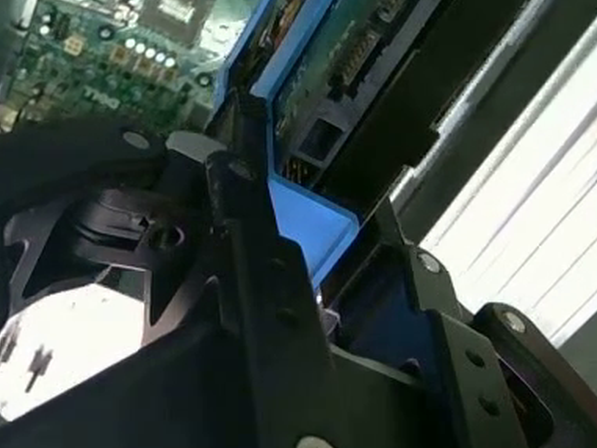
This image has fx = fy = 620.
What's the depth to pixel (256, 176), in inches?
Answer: The depth is 4.4 inches.
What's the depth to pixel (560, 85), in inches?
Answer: The depth is 18.5 inches.
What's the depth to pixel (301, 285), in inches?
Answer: The depth is 3.5 inches.
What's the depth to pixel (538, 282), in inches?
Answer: The depth is 22.5 inches.
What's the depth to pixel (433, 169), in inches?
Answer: The depth is 12.0 inches.
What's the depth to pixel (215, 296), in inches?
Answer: The depth is 3.5 inches.
